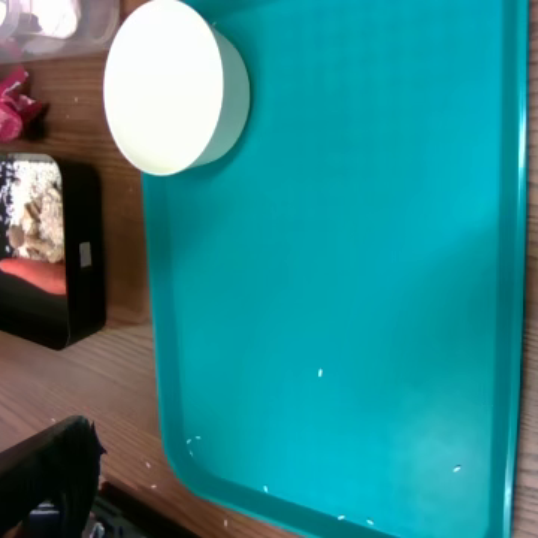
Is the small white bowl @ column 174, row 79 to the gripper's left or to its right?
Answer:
Left.
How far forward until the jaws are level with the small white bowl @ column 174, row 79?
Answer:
Around 0.298 m.
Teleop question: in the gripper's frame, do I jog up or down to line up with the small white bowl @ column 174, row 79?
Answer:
Up.
